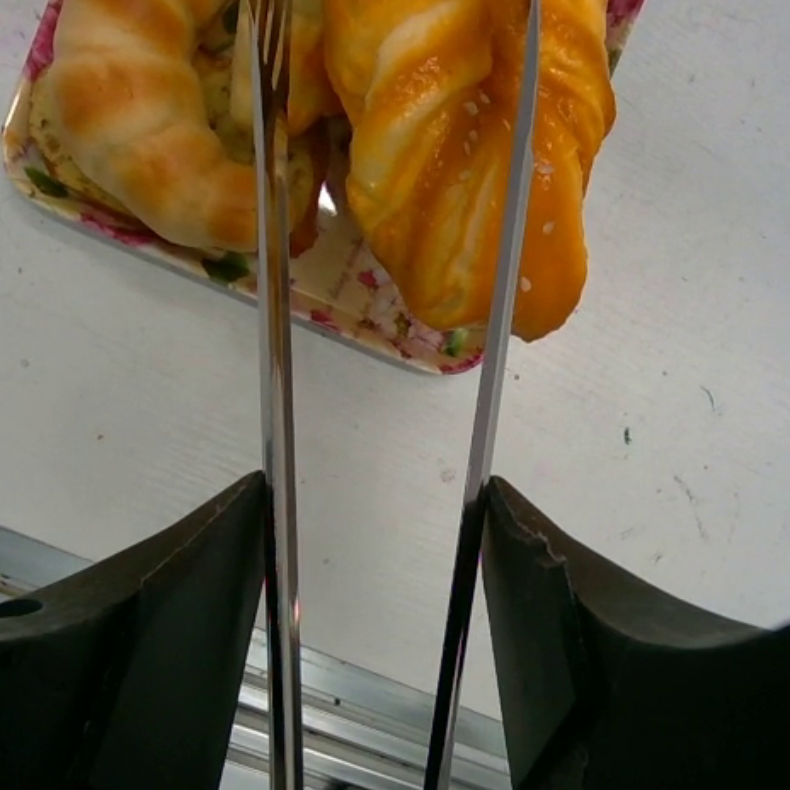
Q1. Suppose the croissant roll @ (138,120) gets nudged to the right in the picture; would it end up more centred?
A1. yes

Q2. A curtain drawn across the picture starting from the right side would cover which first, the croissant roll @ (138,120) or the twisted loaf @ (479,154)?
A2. the twisted loaf

